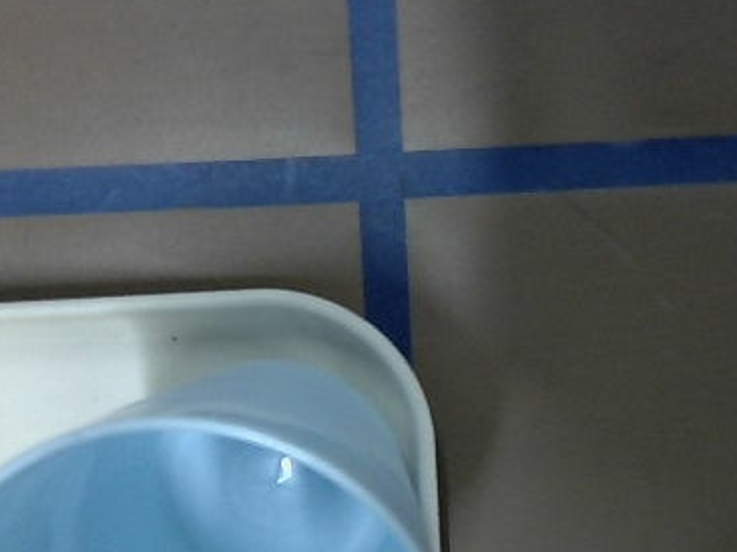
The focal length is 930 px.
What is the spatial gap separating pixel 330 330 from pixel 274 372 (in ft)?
0.052

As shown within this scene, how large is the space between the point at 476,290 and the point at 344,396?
0.122ft

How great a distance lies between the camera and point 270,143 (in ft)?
0.663

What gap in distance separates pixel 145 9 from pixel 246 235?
5.0cm

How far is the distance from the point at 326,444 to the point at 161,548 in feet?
0.192

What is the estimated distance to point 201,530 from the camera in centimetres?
21.0

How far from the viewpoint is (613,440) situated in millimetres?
205

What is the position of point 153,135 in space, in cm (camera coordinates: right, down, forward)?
(-4.5, -2.9, 20.3)

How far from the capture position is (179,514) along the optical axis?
207 mm

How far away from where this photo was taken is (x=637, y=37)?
0.194 metres

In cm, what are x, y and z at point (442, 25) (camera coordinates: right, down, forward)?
(1.6, -5.2, 19.6)

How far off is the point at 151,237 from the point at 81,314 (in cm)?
2.2

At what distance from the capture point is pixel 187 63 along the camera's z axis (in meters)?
0.201

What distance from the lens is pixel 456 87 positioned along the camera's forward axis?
7.78 inches

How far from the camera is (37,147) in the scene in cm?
20.5

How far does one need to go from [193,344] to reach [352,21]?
0.251ft

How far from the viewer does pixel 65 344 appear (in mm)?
208

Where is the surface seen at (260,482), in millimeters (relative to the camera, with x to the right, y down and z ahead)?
(-24, 46, 209)
